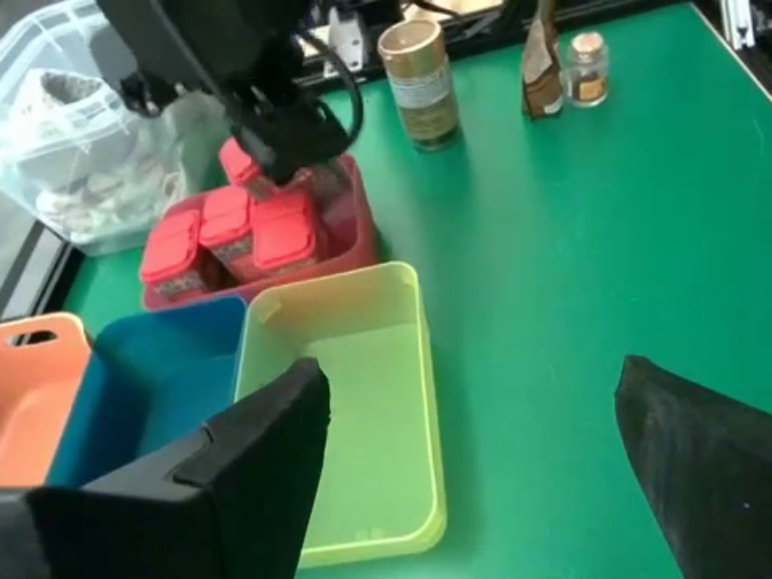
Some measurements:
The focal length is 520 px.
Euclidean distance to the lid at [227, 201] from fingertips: 0.38 m.
